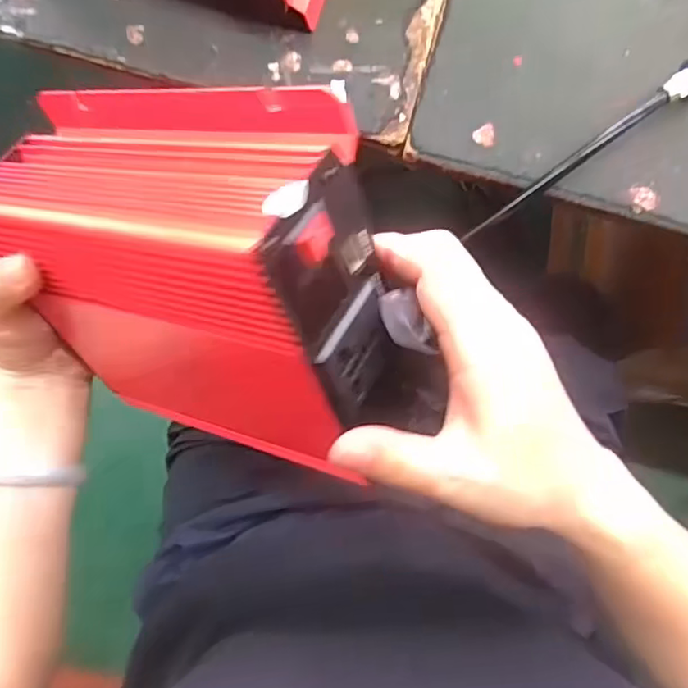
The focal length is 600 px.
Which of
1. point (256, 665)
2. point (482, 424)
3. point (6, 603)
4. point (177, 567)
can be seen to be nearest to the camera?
point (482, 424)

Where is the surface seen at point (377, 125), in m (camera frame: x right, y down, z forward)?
(0.022, -0.134, 0.377)

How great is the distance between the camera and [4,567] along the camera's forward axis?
325 mm

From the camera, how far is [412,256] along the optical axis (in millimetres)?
238

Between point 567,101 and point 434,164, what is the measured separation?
0.093 m

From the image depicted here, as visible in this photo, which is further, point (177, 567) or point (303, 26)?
point (177, 567)

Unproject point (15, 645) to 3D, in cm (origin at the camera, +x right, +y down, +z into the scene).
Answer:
(-17.5, 16.3, 32.2)

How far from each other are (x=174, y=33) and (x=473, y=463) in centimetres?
32.4

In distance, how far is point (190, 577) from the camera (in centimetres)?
41.9

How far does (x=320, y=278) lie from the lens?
20.9cm

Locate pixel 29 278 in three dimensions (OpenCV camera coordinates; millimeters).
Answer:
(-130, -26, 259)

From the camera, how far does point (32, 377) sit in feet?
1.098

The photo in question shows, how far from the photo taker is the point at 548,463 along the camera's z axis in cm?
23.4

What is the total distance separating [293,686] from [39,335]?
20.8 centimetres

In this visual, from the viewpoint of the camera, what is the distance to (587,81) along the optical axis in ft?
1.239

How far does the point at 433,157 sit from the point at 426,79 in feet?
0.163

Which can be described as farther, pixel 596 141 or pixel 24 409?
pixel 596 141

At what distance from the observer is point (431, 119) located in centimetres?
37.6

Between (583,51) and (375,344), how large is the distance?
0.886 ft

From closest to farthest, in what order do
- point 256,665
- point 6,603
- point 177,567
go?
point 256,665 → point 6,603 → point 177,567

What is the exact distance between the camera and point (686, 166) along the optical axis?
14.66 inches

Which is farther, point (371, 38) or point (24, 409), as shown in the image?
point (371, 38)

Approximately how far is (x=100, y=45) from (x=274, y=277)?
0.279 m
